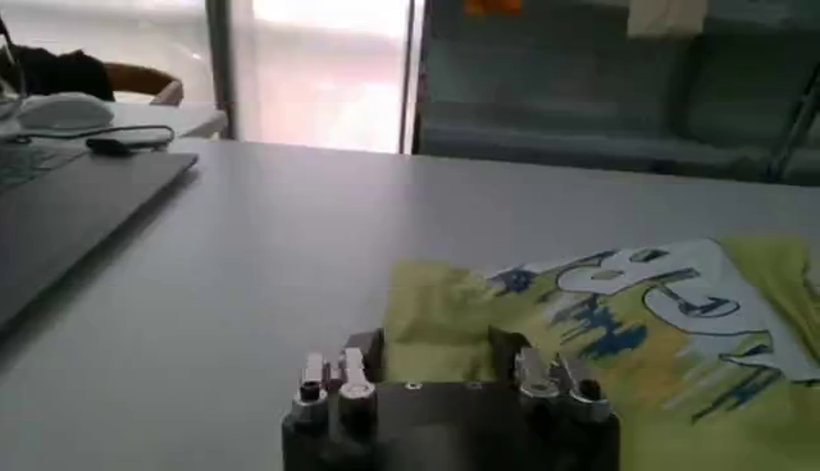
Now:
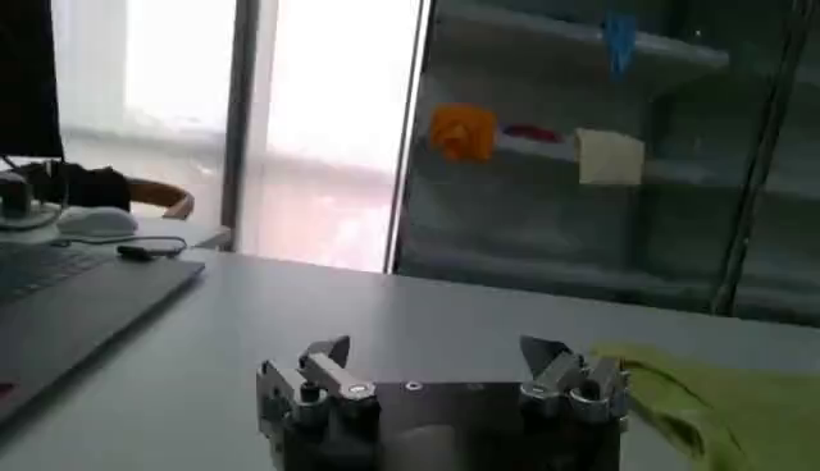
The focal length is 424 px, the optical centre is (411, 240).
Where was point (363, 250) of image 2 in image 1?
[374, 128]
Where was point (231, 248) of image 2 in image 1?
[231, 136]
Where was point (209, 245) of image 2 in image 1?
[202, 133]
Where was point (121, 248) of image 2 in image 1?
[89, 142]
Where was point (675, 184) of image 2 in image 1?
[741, 29]
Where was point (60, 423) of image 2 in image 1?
[19, 387]
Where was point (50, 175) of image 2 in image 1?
[12, 63]
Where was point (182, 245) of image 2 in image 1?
[169, 134]
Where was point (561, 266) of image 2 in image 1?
[598, 136]
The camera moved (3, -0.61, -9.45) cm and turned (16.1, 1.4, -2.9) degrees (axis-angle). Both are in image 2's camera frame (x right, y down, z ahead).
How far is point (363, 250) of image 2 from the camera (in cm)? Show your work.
In image 1: (374, 128)
Lens distortion: small
Corrected for the turn = (374, 128) rotated by (-16.1, -1.4, 2.9) degrees = (367, 248)
Disparity in x = 367 - 363 = 4 px, too small to triangulate
Estimated depth ~ 181.7 cm
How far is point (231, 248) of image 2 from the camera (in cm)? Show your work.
In image 1: (231, 136)
Lens distortion: small
Corrected for the turn = (231, 136) rotated by (-16.1, -1.4, 2.9) degrees = (227, 248)
Disparity in x = 227 - 231 = -4 px, too small to triangulate
Estimated depth ~ 181.3 cm
